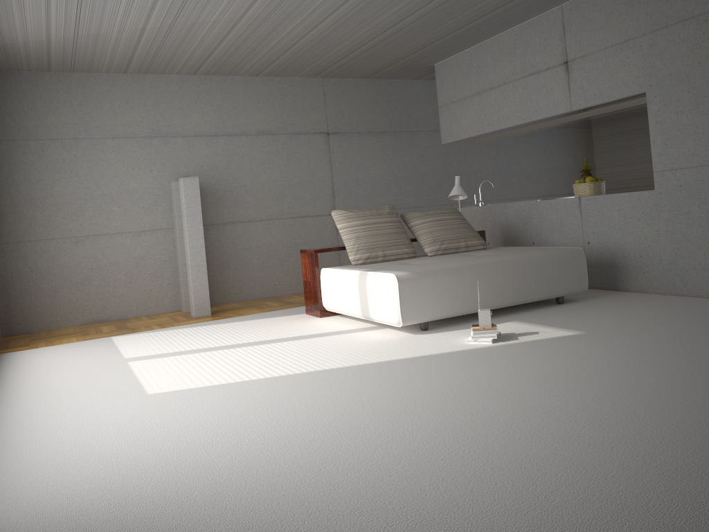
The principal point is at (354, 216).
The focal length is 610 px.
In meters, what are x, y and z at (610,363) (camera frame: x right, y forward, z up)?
(1.53, 3.67, -0.88)

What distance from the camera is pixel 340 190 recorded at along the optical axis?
30.3 ft

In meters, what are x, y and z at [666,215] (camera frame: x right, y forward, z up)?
(2.97, 5.82, 0.02)

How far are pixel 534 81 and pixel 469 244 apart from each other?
2136 millimetres

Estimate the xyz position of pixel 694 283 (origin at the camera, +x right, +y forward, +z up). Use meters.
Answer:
(3.12, 5.62, -0.61)

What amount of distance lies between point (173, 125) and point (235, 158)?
3.04 feet

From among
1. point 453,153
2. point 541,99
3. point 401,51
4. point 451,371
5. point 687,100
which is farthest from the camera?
point 453,153

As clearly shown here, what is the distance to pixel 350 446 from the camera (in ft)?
8.92

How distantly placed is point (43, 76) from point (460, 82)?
5.38m

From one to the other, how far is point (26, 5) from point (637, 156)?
9570 millimetres

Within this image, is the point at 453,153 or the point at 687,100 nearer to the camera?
the point at 687,100

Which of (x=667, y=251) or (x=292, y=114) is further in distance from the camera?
(x=292, y=114)

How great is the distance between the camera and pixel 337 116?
9254 millimetres

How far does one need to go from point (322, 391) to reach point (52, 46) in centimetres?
511

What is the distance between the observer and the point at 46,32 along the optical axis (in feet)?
20.1

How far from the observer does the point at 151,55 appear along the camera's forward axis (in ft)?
23.8

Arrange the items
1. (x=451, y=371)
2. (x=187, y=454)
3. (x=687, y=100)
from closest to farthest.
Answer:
(x=187, y=454), (x=451, y=371), (x=687, y=100)

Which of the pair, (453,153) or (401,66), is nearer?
(401,66)

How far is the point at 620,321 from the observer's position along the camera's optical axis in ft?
15.9

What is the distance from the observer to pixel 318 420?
123 inches

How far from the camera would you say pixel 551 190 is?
11.1 metres

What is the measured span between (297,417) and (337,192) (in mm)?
6172

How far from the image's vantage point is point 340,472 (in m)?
2.44
